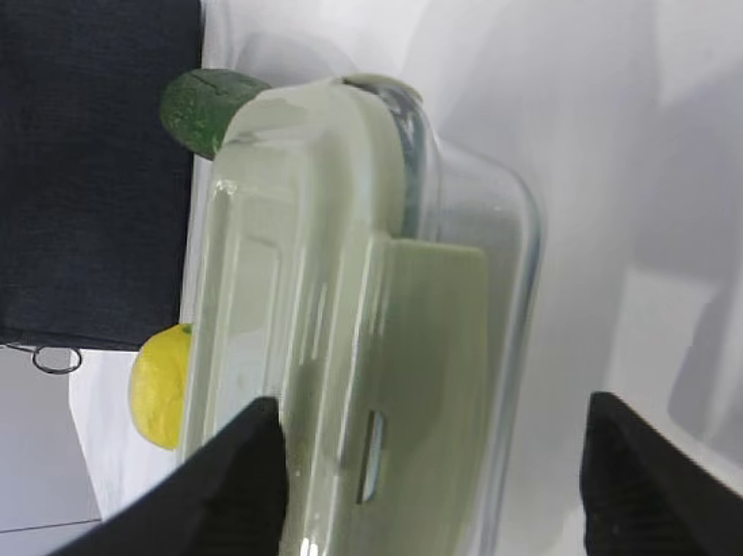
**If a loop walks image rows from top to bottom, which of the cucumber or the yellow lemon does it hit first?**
the cucumber

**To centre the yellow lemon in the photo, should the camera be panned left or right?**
left

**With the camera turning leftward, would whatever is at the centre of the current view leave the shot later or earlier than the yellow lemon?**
earlier

